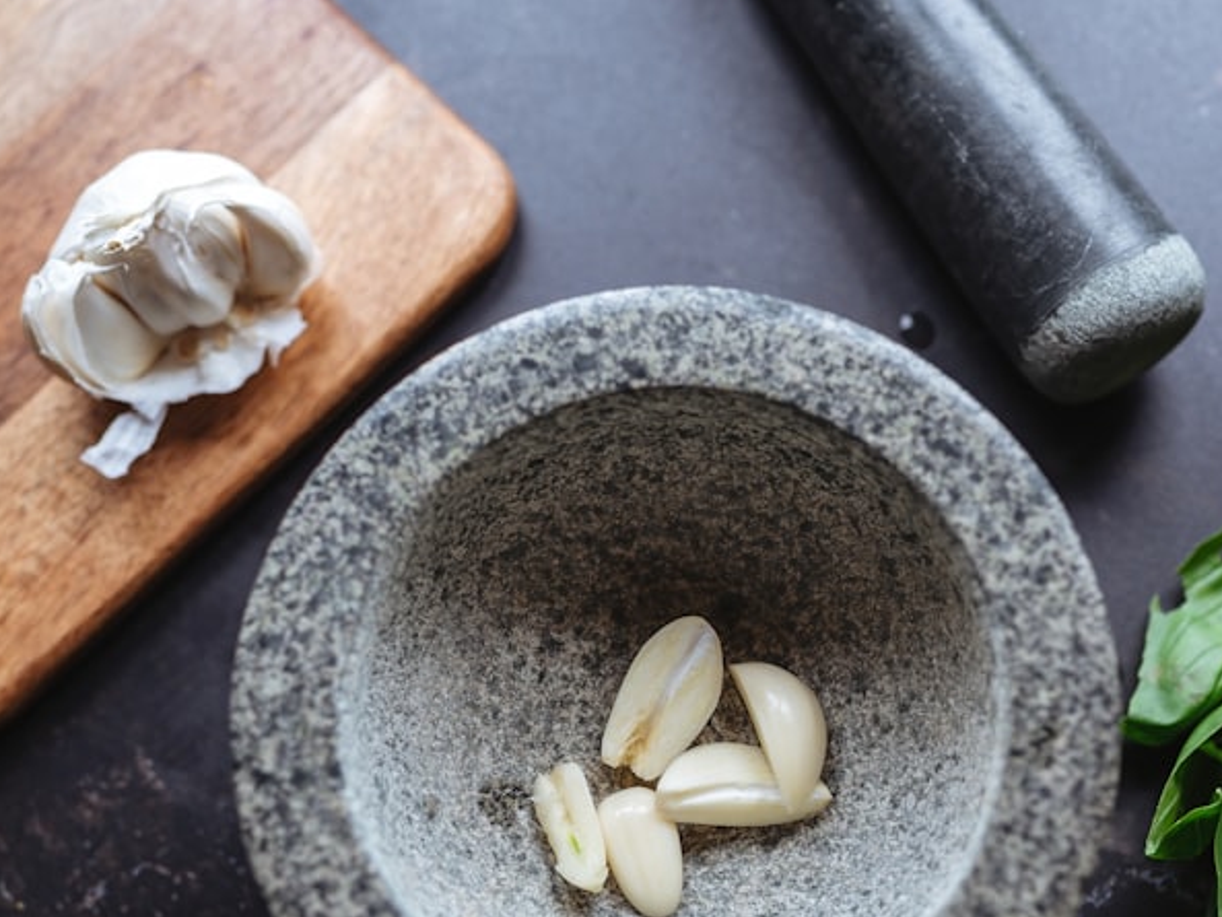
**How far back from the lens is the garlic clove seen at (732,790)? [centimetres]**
Roughly 38.9 cm from the viewpoint.

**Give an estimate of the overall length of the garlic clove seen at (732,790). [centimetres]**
Around 3.1 cm, longest side.

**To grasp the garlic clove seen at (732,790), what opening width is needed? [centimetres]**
That'd be about 1.5 cm.

